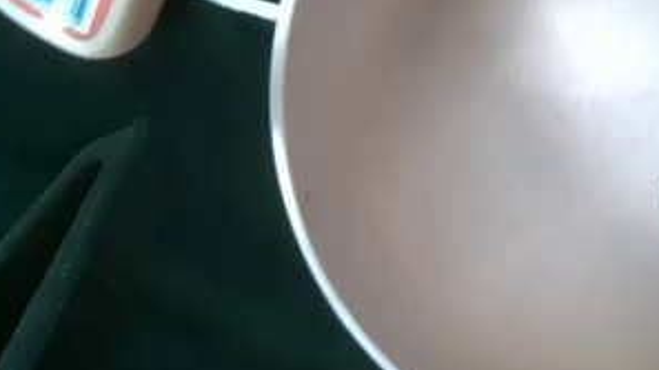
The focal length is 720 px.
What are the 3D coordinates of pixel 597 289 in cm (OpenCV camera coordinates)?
(7.1, 2.8, 18.7)

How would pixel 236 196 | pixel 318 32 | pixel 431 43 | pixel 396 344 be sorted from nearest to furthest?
pixel 318 32
pixel 396 344
pixel 431 43
pixel 236 196

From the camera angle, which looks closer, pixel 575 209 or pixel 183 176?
pixel 575 209

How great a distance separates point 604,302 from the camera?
0.18 metres

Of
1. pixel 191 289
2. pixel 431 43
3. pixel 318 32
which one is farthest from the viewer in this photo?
pixel 191 289

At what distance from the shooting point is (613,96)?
180mm

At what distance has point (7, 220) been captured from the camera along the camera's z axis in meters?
0.27

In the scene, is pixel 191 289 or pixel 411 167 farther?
pixel 191 289

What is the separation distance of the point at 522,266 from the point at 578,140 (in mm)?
37

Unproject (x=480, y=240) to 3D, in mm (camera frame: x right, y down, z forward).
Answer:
(39, 14, 182)

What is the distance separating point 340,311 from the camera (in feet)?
0.49

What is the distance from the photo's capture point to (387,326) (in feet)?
0.51

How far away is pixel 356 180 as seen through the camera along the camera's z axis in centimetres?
15.9

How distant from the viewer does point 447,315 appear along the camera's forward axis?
0.17 meters

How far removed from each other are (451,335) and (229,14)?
10.9 cm

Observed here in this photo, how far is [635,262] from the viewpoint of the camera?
192mm

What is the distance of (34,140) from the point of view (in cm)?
25.1

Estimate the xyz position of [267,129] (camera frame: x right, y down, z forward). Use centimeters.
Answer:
(-1.8, -1.7, 21.9)

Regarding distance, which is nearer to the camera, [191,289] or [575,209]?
[575,209]

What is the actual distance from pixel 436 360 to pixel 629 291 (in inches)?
2.48

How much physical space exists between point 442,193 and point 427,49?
3.6 centimetres

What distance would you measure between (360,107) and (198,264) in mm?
114

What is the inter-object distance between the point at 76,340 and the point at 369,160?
0.08 m
